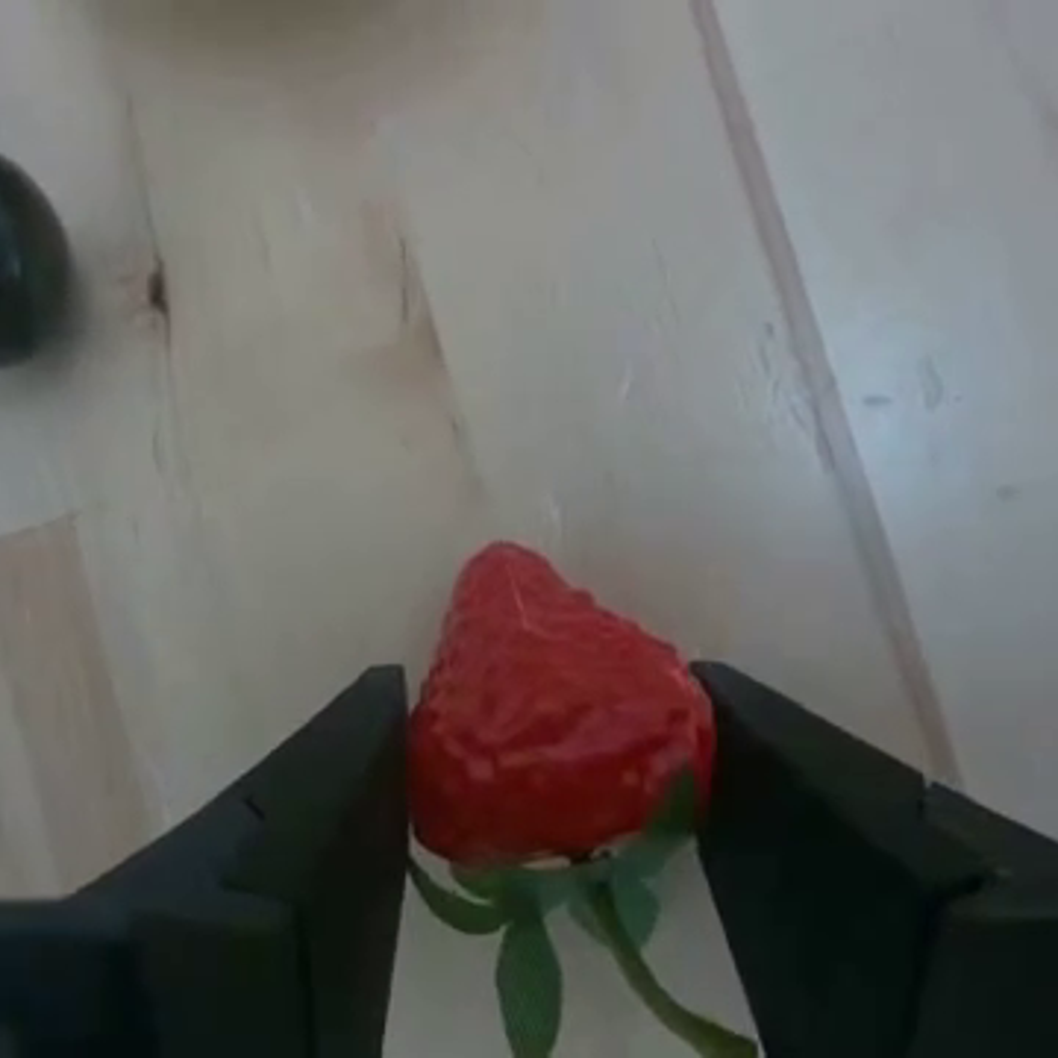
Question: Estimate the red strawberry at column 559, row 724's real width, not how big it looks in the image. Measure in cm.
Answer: To grasp the red strawberry at column 559, row 724, the gripper must open about 2.6 cm.

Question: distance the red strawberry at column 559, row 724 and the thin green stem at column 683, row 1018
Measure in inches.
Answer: The distance separating the red strawberry at column 559, row 724 and the thin green stem at column 683, row 1018 is roughly 2.0 in.

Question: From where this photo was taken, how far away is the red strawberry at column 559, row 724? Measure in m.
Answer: The z-distance from the camera to the red strawberry at column 559, row 724 is 0.082 m.

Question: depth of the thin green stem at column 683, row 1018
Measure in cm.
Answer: From the lens, the thin green stem at column 683, row 1018 is about 11.0 cm away.

